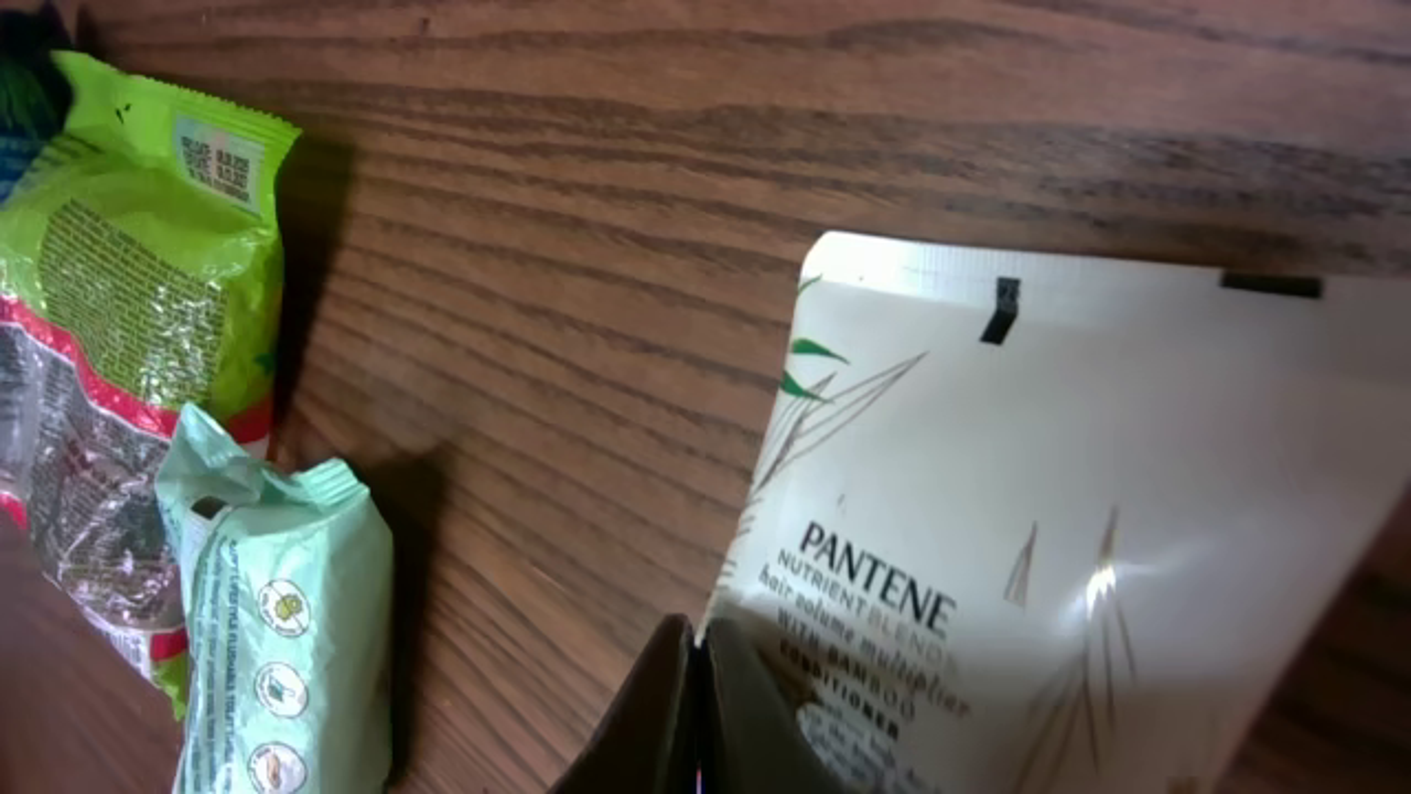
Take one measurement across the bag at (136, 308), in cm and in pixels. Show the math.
Actual size ≈ 15.3 cm
Opposite edges: (106, 634), (157, 82)
Size in pixels = √((157 − 106)² + (634 − 82)²) = 554 px
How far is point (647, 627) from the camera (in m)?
0.139
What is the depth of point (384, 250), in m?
0.172
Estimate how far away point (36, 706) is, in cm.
34.6
